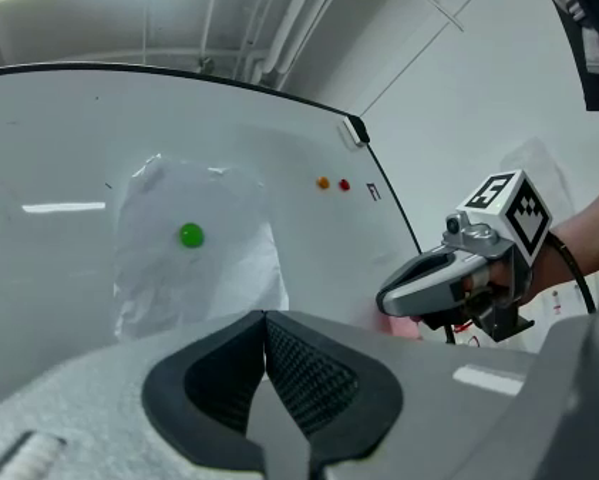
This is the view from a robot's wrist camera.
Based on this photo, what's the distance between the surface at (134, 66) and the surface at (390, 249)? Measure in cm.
Approximately 75.7 cm
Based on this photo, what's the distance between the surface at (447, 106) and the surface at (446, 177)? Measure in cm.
Approximately 47.7 cm
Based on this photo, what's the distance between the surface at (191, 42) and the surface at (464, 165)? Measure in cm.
Approximately 269.3 cm
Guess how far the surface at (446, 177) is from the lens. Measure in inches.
Approximately 51.6 in
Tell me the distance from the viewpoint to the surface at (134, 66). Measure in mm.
Approximately 260 mm
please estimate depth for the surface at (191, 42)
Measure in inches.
Approximately 57.9 in
